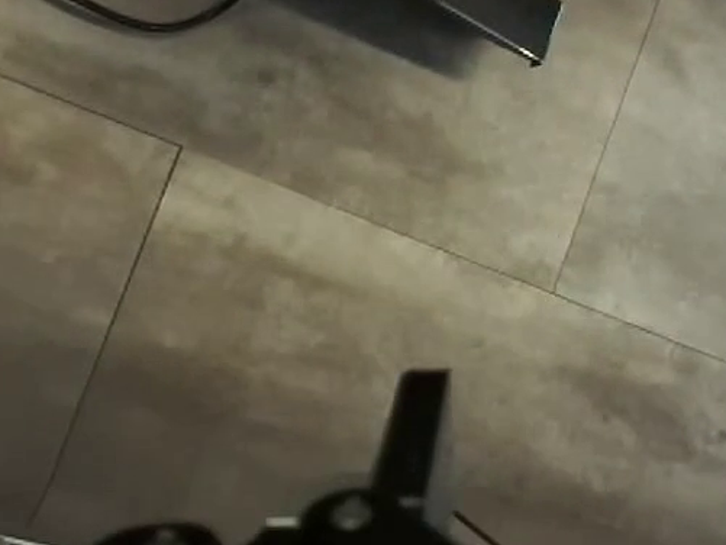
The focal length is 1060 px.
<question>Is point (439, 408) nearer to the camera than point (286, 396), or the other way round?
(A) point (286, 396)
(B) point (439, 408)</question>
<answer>B</answer>
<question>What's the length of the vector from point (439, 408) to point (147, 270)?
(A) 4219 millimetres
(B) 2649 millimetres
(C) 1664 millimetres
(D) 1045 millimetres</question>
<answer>D</answer>
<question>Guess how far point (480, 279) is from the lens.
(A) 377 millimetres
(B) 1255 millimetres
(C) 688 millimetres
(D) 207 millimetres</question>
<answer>B</answer>
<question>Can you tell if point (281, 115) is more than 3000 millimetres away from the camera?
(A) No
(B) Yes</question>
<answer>A</answer>
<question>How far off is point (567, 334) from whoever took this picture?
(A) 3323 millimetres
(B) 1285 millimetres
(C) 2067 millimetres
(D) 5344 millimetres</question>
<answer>B</answer>
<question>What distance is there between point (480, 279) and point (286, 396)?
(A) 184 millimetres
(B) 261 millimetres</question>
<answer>B</answer>
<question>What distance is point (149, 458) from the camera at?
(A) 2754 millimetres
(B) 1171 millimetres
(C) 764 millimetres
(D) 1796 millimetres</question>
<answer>B</answer>
